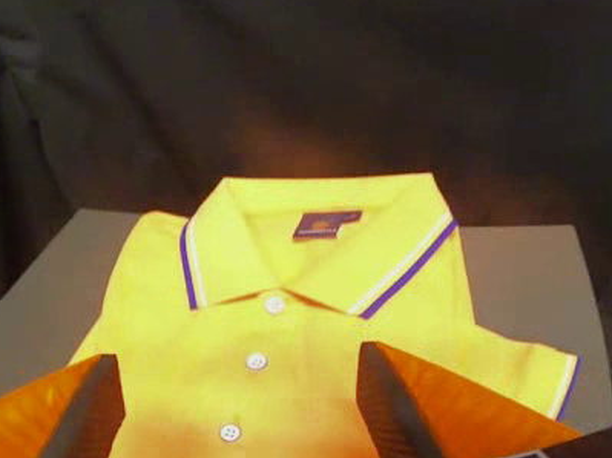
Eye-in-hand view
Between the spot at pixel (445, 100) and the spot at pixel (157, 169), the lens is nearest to the spot at pixel (445, 100).
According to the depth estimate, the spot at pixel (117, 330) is 275 mm from the camera.
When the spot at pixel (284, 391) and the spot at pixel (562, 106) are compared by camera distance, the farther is the spot at pixel (562, 106).
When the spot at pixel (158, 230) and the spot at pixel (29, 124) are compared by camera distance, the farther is the spot at pixel (29, 124).
